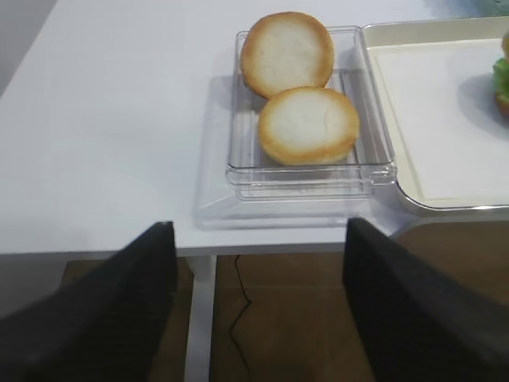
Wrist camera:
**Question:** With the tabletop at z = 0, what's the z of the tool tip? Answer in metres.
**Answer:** I'd estimate 0.179 m.

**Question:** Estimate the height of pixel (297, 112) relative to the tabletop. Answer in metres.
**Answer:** It's 0.036 m up.

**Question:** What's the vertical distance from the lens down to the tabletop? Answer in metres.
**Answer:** The camera is at 0.292 m.

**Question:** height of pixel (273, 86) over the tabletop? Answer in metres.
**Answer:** Its height is 0.029 m.

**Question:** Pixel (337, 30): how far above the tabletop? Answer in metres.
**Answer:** Its height is 0.037 m.

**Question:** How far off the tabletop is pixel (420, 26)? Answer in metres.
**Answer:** Its height is 0.024 m.

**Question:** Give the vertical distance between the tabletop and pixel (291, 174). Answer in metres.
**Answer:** Its height is 0.048 m.

